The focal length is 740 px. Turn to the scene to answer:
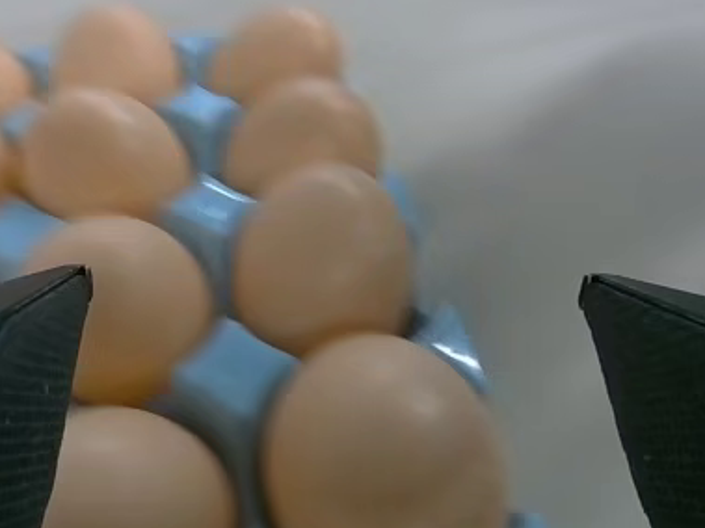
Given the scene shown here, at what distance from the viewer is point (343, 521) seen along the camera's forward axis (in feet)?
0.365

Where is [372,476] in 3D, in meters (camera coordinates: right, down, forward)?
(0.003, 0.032, 0.112)

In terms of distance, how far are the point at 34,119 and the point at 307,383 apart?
9.9 centimetres

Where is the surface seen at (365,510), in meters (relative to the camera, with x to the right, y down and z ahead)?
(0.002, 0.037, 0.111)

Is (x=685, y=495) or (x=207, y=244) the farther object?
(x=207, y=244)

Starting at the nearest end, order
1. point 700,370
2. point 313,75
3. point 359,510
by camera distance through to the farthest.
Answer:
point 700,370
point 359,510
point 313,75

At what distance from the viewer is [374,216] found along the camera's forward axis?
0.157 metres

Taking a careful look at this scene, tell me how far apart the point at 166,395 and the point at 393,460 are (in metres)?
0.047

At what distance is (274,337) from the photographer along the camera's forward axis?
0.489 ft

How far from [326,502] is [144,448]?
0.096ft

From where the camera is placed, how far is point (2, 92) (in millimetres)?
197

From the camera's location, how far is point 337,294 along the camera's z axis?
0.150m

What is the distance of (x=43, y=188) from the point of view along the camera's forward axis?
167mm

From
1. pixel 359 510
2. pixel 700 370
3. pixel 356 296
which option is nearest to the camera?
pixel 700 370

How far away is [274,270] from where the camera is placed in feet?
0.497

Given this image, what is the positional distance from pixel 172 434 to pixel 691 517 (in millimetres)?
76

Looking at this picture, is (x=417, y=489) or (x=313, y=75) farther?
(x=313, y=75)

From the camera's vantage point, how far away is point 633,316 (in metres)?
0.095

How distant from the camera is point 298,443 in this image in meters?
0.120

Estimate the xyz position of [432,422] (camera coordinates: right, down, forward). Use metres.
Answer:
(0.012, 0.025, 0.118)

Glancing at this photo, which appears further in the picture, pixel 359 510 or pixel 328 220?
pixel 328 220

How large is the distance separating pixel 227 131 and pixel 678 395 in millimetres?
139

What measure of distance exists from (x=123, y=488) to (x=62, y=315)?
1.19 inches
